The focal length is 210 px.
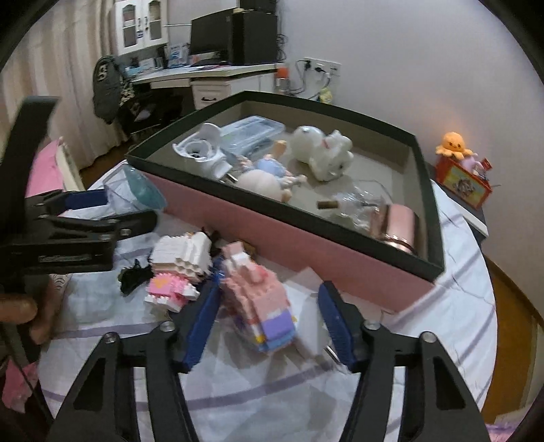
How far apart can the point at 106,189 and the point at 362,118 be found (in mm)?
341

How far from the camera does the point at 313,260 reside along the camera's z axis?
0.441 feet

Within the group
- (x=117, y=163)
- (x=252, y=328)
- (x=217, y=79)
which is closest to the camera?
(x=252, y=328)

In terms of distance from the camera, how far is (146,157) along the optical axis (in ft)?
0.613

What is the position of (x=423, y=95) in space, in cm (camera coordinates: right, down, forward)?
(83.3, -74.0, 70.6)

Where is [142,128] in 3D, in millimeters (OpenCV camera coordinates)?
(-1035, -866, 1340)

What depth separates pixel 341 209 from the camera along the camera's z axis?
0.554 feet

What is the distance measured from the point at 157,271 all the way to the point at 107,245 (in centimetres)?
3.7

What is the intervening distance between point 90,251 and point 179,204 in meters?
0.089

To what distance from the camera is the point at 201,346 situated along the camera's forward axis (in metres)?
0.077

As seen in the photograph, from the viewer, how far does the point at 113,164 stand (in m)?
1.581

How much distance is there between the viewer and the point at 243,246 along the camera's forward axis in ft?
0.506

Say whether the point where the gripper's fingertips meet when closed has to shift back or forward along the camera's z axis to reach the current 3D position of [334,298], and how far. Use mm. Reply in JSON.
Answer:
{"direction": "back", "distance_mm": 31}

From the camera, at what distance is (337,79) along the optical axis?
0.956m

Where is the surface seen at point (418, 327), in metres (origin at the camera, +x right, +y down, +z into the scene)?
(0.117, 0.073, 0.119)

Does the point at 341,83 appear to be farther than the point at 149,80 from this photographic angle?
No

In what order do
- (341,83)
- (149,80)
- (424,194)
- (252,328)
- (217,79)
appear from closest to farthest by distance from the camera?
1. (252,328)
2. (424,194)
3. (217,79)
4. (341,83)
5. (149,80)

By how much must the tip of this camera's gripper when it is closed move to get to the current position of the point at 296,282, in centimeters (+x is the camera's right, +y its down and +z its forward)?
(1.7, -0.6, 0.0)

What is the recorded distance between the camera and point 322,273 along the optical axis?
5.50 inches

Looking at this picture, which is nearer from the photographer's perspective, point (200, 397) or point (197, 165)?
point (200, 397)

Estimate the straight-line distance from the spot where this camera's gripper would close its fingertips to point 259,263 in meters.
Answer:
0.033

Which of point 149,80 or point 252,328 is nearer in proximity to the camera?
point 252,328

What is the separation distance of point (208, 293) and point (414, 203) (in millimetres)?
198

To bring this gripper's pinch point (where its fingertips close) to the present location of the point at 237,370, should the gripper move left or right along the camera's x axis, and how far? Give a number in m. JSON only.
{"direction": "left", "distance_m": 0.020}

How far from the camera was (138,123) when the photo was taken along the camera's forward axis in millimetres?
1291

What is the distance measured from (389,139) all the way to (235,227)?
0.251 metres

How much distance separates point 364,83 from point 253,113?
1.043 m
